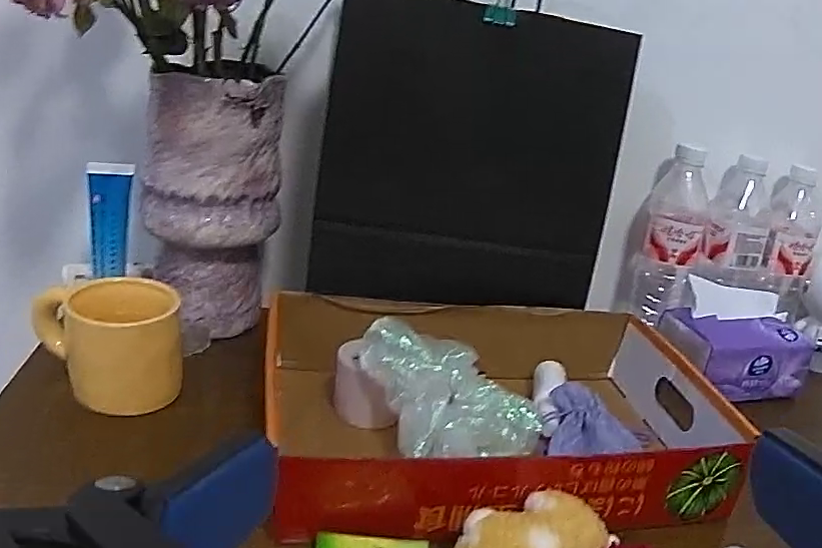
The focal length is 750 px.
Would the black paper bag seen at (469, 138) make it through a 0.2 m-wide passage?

No

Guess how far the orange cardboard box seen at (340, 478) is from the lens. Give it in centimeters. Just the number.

40.7

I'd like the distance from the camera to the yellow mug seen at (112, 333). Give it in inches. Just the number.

18.9

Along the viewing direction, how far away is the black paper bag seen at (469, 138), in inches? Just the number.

24.7

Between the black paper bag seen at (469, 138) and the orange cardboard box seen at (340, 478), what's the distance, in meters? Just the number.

0.321

